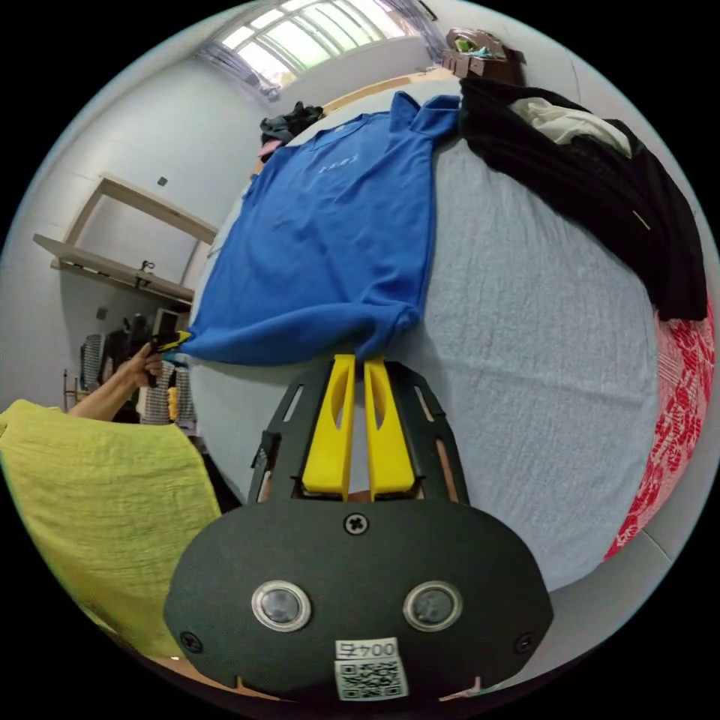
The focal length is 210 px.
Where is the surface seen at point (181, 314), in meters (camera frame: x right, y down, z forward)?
(-1.714, -0.495, 1.533)

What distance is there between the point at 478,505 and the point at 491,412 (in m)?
0.08

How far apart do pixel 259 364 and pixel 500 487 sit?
31.0 centimetres

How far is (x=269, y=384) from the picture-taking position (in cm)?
27.6

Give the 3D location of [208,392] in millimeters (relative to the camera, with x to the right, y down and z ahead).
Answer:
(-329, 57, 379)

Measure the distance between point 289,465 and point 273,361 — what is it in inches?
8.20

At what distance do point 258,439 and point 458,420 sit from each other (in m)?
0.27

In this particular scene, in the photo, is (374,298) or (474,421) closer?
(474,421)

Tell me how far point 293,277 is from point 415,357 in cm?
21.7

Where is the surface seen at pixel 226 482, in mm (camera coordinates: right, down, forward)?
(-253, 220, 309)

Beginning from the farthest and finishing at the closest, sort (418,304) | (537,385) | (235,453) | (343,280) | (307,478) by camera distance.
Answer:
1. (235,453)
2. (343,280)
3. (418,304)
4. (537,385)
5. (307,478)

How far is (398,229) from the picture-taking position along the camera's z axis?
0.21 m

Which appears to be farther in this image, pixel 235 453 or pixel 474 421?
pixel 235 453

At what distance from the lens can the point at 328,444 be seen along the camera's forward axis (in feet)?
0.23

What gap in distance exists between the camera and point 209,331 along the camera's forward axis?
0.39 metres

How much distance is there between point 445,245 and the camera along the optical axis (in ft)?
0.61

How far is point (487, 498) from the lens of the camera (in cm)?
13.4

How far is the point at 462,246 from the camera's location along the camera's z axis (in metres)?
0.18

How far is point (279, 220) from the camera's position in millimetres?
343

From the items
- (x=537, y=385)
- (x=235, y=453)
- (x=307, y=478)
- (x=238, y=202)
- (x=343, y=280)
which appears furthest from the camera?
(x=238, y=202)

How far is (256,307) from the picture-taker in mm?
319

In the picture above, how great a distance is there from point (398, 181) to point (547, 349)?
272 millimetres

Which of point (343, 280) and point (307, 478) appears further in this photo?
point (343, 280)
